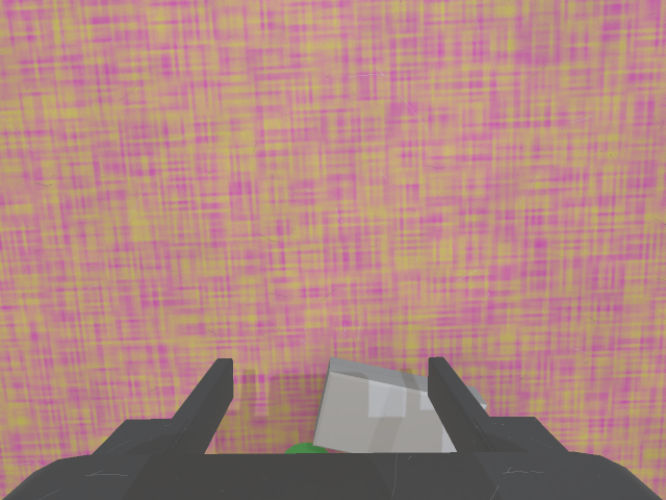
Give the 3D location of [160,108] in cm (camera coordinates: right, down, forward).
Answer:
(-8.4, -6.9, 20.4)

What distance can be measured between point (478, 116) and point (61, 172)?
0.679ft

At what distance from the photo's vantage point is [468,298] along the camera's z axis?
0.215 m

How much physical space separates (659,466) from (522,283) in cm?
12.7

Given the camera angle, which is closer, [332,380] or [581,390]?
[332,380]

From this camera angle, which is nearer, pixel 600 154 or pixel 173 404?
pixel 600 154

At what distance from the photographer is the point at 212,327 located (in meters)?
0.219

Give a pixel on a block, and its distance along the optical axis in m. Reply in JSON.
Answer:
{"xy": [379, 411], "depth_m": 0.202}

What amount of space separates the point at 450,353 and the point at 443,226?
0.067m

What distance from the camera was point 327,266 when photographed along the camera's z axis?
0.701 ft

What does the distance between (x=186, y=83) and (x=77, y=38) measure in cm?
5.6

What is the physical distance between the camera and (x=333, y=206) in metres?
0.209

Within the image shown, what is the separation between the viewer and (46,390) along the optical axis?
0.741ft

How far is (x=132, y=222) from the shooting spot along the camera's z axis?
0.212 metres

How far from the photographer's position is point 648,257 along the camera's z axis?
8.27 inches

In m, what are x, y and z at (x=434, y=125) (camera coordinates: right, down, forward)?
(0.049, -0.060, 0.203)

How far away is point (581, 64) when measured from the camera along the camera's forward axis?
19.8 centimetres
